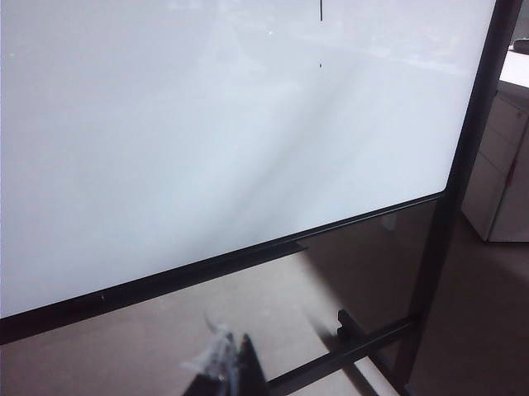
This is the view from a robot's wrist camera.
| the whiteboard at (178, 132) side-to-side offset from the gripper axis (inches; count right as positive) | -4 |
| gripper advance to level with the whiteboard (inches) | 13 |
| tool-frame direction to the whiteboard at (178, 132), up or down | down |
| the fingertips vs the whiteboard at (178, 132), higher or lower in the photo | lower |
